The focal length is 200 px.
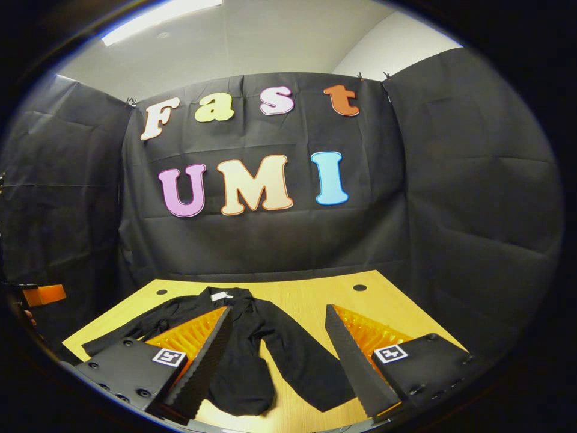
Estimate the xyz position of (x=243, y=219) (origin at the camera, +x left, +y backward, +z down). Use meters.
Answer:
(0.222, -0.961, 0.015)

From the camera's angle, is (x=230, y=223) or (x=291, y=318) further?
(x=230, y=223)

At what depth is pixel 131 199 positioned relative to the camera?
894mm

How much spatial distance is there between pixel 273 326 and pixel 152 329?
378mm

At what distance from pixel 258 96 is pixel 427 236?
1.261 m

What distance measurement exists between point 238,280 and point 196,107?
117.3cm

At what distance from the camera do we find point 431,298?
0.776 meters

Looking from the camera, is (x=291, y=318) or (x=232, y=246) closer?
(x=291, y=318)

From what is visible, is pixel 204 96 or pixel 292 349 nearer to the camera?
pixel 292 349

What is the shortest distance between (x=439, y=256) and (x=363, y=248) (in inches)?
16.91

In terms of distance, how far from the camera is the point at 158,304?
1.880 feet

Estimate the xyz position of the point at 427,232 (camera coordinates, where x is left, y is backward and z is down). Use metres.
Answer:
(-0.730, -0.848, 0.070)

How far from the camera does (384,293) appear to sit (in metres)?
0.615

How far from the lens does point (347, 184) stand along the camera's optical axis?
0.961m

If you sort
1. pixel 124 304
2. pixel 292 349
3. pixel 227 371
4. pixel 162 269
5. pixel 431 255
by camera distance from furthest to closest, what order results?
pixel 162 269 → pixel 431 255 → pixel 124 304 → pixel 292 349 → pixel 227 371

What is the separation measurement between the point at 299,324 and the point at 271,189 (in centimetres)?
69.4

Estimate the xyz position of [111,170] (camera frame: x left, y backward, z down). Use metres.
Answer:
(1.033, -0.792, -0.355)

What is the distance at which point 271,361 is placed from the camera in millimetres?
348

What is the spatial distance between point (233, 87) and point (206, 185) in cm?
73.0

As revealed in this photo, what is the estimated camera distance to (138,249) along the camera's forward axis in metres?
0.908

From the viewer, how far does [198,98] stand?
926mm

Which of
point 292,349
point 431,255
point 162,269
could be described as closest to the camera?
point 292,349

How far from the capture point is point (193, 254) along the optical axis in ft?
3.129
